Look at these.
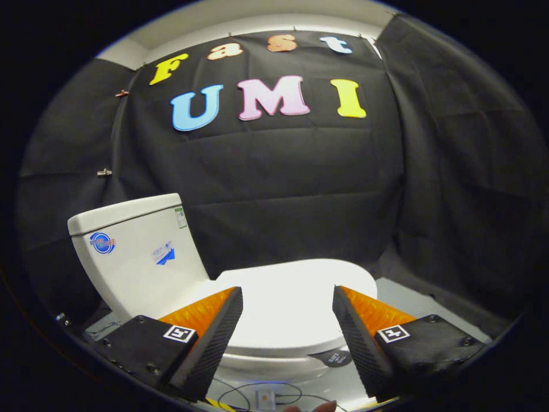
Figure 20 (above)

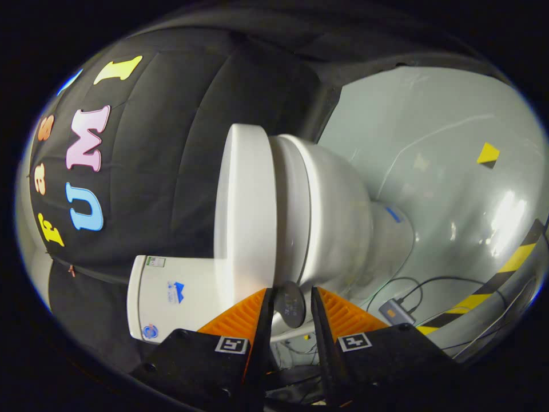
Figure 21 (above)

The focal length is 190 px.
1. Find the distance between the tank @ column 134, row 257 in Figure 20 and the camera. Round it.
Roughly 29cm
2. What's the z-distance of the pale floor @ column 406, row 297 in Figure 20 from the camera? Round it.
Roughly 63cm
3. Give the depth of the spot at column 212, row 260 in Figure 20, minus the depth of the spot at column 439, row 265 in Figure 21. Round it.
70cm
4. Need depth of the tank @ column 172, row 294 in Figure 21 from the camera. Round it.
Roughly 37cm
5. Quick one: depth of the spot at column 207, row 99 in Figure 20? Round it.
Roughly 82cm
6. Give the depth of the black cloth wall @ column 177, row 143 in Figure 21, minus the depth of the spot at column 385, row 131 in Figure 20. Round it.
-16cm
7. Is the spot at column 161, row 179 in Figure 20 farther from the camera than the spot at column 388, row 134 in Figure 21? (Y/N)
Y
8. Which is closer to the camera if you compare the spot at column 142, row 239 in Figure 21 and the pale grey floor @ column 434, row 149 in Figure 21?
The pale grey floor @ column 434, row 149 in Figure 21
